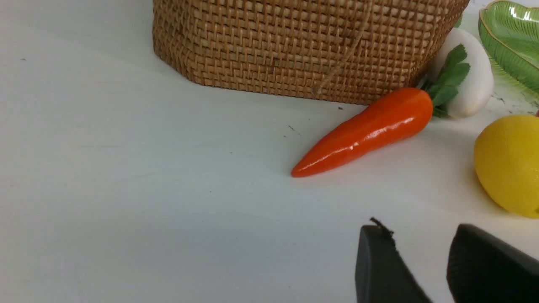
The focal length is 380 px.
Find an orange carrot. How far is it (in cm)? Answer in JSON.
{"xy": [396, 118], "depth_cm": 29.2}
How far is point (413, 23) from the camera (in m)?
0.29
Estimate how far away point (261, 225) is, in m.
0.23
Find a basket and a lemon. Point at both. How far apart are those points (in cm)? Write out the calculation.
Basket: at (339, 51), depth ≈ 30.4 cm
Lemon: at (506, 150), depth ≈ 27.1 cm
Offset in the image plane ≈ 13.8 cm
Depth offset = 30.4 - 27.1 = 3.3 cm
Total distance = √(offset in the image plane² + depth offset²) = √(13.8² + 3.3²) = 14.2 cm
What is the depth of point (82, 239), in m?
0.20
